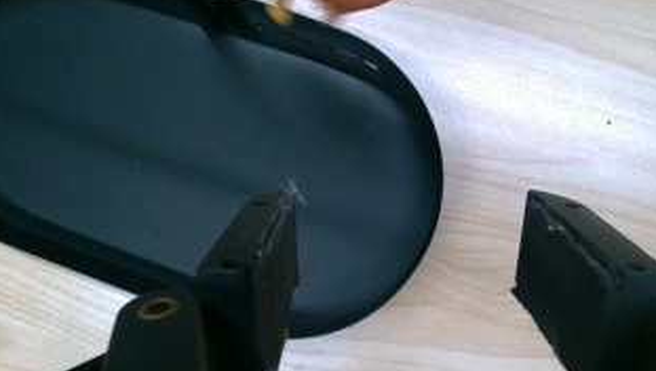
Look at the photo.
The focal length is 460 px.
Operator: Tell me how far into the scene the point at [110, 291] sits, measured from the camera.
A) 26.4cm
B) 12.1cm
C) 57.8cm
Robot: A
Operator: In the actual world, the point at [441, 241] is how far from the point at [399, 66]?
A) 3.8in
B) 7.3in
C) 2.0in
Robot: A
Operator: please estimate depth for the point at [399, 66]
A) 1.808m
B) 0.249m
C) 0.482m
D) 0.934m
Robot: B
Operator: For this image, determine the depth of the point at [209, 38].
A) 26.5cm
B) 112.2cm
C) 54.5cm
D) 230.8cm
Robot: A
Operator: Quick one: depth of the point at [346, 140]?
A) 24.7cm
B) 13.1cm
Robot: A
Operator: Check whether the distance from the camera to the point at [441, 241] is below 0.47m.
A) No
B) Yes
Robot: B
